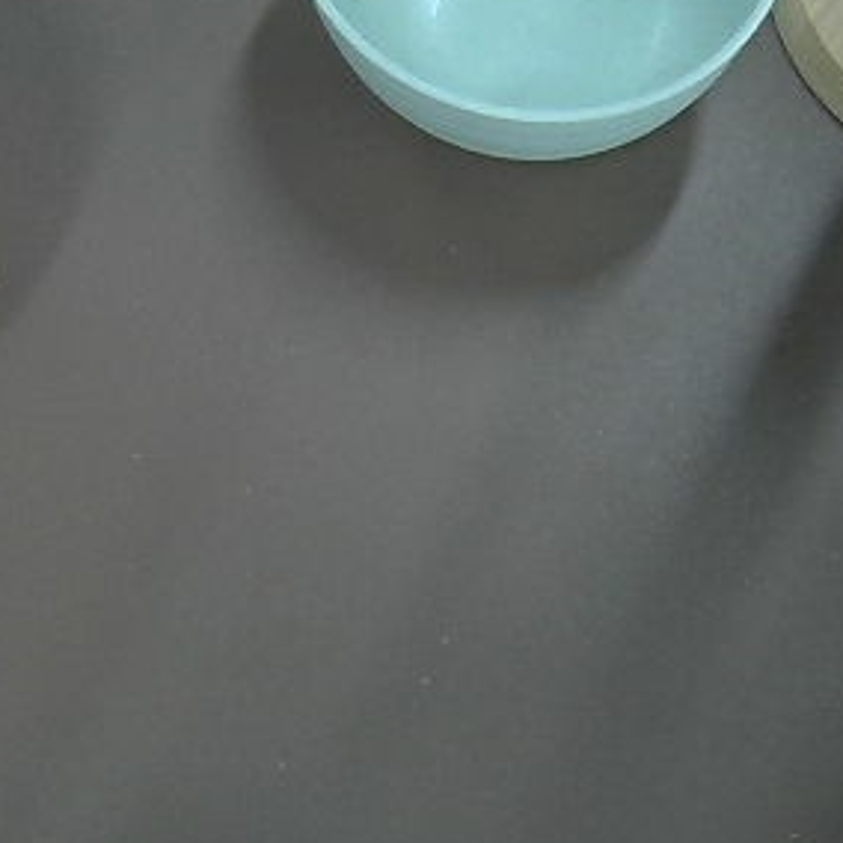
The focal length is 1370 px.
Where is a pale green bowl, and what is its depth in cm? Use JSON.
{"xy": [532, 19], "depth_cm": 41.0}
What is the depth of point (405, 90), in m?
0.353
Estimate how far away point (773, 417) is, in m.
0.390
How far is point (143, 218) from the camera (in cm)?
39.7
